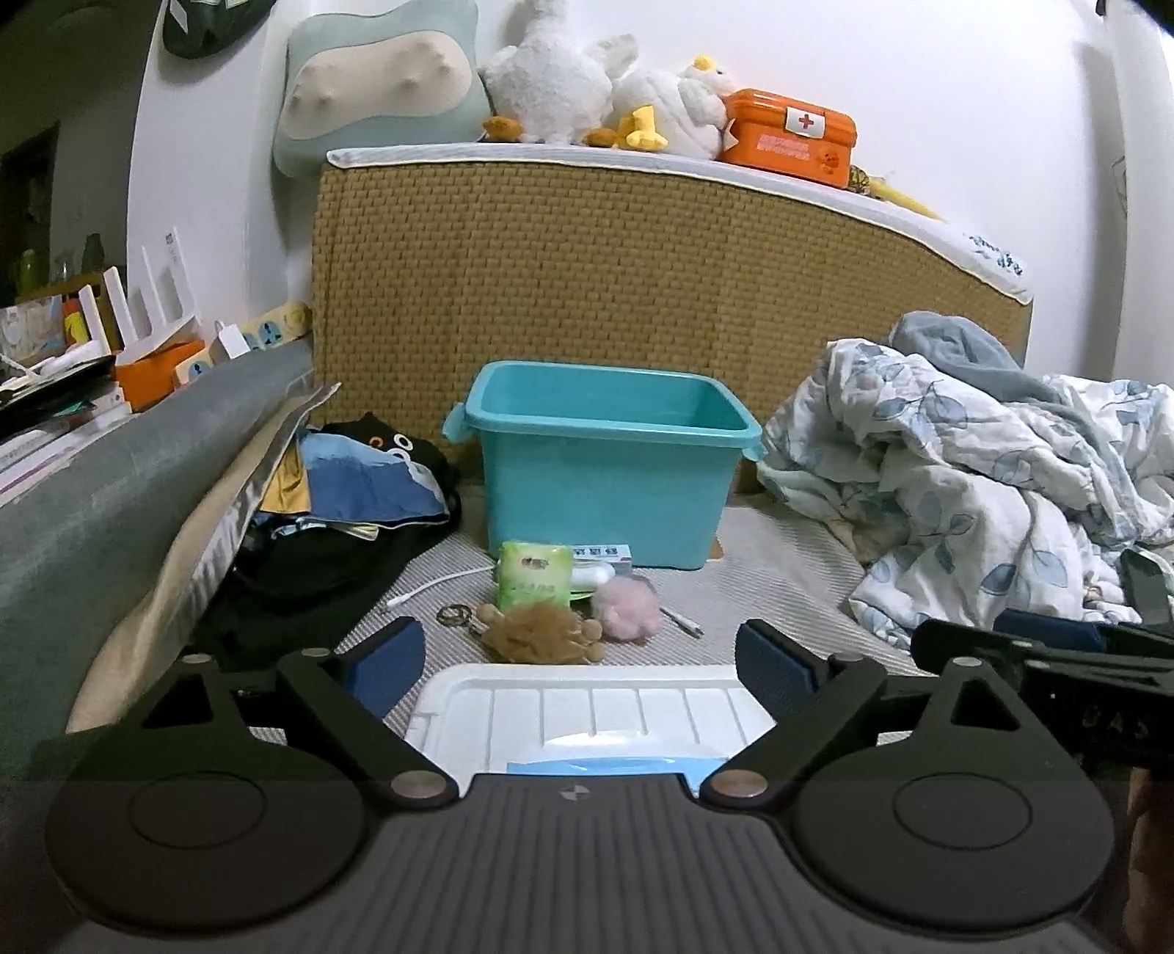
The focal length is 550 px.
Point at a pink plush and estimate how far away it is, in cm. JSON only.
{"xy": [625, 604], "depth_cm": 42.3}
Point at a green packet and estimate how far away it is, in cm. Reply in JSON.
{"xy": [532, 571], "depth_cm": 41.1}
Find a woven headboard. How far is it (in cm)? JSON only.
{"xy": [446, 269], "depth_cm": 63.2}
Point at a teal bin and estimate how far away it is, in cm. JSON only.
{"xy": [593, 455], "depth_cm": 46.6}
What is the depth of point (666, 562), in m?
0.533
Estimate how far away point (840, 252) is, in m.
0.662
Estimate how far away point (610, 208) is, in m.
0.624
